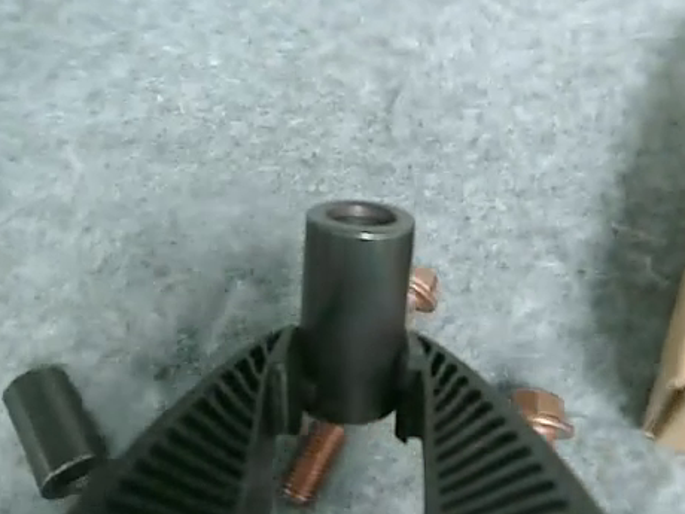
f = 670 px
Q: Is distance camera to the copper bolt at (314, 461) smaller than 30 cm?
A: Yep
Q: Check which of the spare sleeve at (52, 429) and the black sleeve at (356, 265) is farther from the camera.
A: The spare sleeve
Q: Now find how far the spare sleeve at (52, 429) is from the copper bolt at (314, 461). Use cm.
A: 7.3 cm
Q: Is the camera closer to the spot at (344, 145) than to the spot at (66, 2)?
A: Yep
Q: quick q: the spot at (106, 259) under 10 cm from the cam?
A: Nope
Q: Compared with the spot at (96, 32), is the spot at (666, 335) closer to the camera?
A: Yep
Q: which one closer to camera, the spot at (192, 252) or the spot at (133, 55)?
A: The spot at (192, 252)
